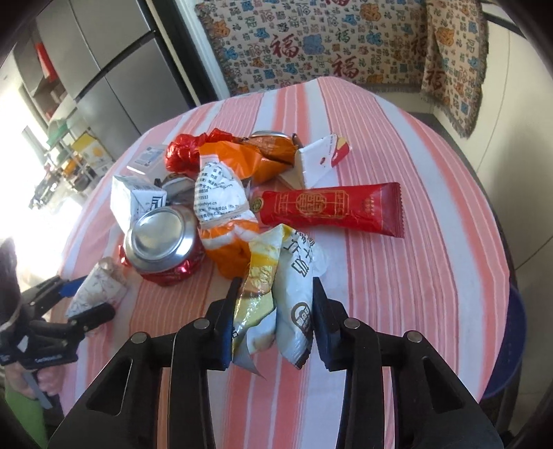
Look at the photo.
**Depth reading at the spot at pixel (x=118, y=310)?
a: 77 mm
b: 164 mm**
b

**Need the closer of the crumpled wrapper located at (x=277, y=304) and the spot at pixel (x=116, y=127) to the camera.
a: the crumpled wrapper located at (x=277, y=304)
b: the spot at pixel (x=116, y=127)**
a

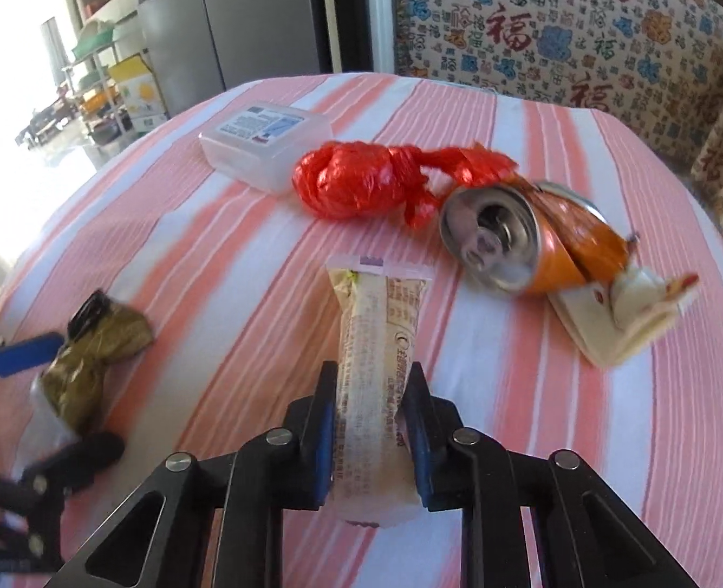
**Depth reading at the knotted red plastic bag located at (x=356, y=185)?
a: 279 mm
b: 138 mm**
b

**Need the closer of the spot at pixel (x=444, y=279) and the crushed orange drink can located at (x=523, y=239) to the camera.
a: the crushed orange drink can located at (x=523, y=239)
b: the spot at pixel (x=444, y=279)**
a

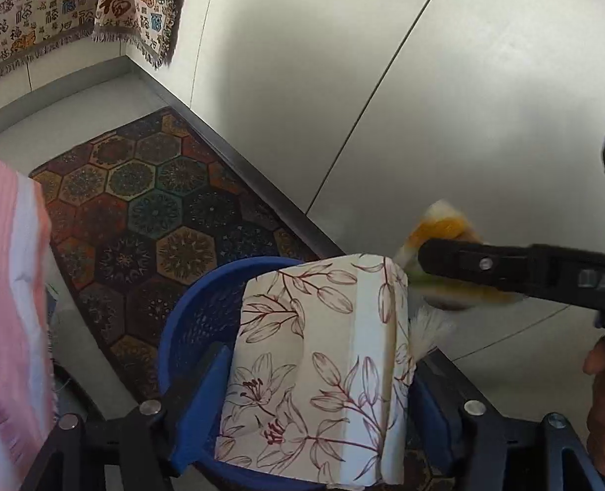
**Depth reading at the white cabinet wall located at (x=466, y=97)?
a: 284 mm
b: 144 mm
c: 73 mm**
a

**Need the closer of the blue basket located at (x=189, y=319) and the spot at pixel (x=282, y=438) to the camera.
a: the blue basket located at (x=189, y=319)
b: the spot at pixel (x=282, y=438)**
b

